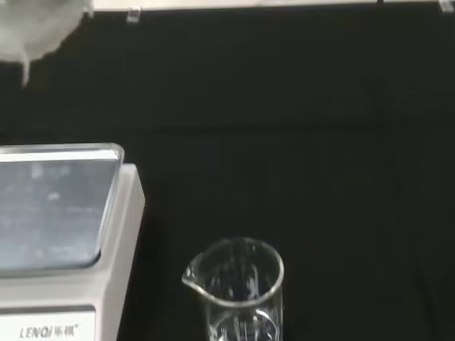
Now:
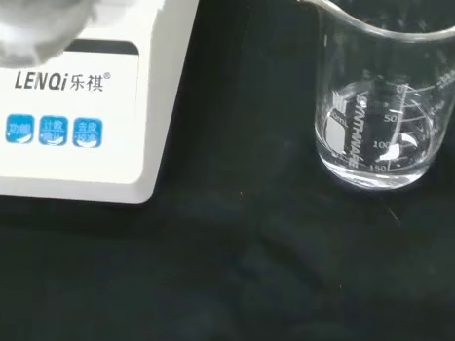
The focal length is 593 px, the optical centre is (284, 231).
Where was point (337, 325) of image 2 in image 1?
out of view
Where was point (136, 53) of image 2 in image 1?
[94, 309]
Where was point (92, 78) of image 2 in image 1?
[67, 328]
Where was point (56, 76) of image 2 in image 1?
[45, 329]
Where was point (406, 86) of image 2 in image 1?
[246, 322]
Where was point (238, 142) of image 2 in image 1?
out of view
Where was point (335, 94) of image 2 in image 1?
[210, 326]
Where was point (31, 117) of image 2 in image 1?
out of view
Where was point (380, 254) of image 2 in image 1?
out of view
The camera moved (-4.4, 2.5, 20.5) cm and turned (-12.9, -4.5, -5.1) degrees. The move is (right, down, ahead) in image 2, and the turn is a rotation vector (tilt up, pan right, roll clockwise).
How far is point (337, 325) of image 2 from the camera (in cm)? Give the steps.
Match in image 1: out of view, so can't triangulate
Depth: about 25.8 cm
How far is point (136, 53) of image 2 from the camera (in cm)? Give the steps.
Match in image 1: (94, 309)
Lens distortion: small
Corrected for the turn = (94, 309) rotated by (12.9, 4.5, 5.1) degrees = (144, 160)
Disparity in y = 160 - 53 = 107 px
Pixels from centre = 160 - 231 = -71 px
Depth = (focal length * move down - pixels from centre * move ahead) / disparity = (593 * 2.5 - (-71) * 20.5) / 107 = (1482.5 - (-1455.5)) / 107 = 2938 / 107 = 27.5 cm
